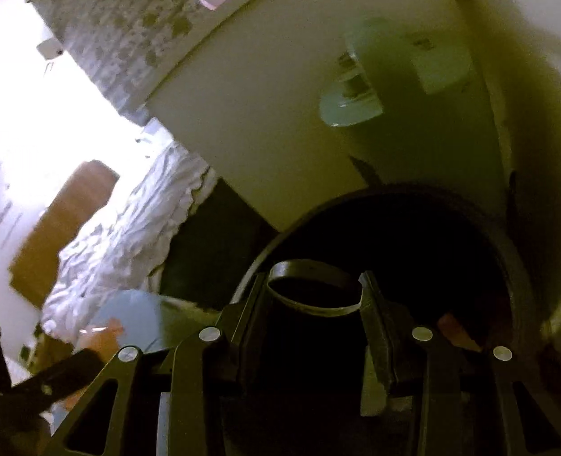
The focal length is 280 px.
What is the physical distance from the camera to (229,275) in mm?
849

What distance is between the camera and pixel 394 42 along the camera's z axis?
163mm

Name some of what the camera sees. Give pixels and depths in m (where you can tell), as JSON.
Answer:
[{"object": "bin", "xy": [520, 276], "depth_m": 0.134}, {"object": "rumpled white bed", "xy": [131, 225]}, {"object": "pale orange scrap", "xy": [454, 326]}]

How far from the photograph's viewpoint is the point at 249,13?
32.1 cm

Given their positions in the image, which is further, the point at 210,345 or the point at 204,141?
the point at 204,141

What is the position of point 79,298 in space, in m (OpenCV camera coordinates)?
(-1.224, 0.435, 1.316)

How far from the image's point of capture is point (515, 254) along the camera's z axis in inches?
5.74

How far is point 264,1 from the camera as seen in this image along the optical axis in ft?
0.99

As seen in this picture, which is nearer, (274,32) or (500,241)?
(500,241)

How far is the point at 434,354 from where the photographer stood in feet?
0.21

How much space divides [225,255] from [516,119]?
83.9 centimetres

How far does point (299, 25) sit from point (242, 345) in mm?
412

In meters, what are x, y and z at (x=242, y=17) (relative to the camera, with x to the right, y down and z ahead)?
(-0.067, -0.313, 0.328)

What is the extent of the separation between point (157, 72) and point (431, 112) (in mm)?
461

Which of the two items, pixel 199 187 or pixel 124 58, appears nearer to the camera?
pixel 199 187

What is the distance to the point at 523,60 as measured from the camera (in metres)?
0.19

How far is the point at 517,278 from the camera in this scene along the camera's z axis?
5.28 inches

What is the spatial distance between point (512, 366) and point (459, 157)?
22.3 cm
